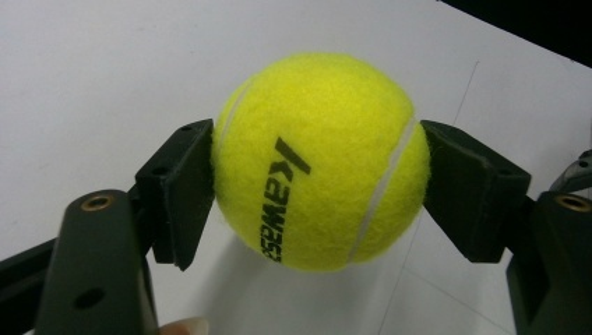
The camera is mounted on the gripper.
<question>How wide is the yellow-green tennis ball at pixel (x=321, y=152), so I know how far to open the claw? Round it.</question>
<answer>I'd estimate 6 centimetres.</answer>
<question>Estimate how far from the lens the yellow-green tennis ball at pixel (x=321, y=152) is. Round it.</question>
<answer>Roughly 8 centimetres from the viewpoint.</answer>
